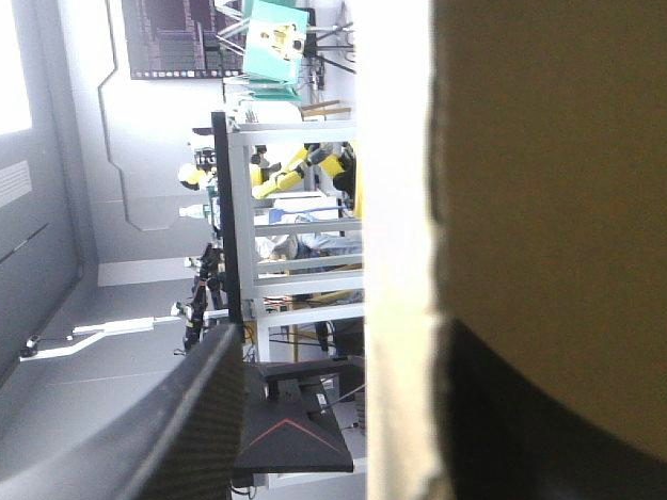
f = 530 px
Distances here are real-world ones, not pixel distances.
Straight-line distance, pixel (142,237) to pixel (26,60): 1.7 meters.
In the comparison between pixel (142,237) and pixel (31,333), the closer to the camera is pixel (31,333).
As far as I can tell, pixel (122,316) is 4.4 meters from the camera.
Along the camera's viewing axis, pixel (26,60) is 4.1 meters out.
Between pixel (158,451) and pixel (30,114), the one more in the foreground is pixel (158,451).
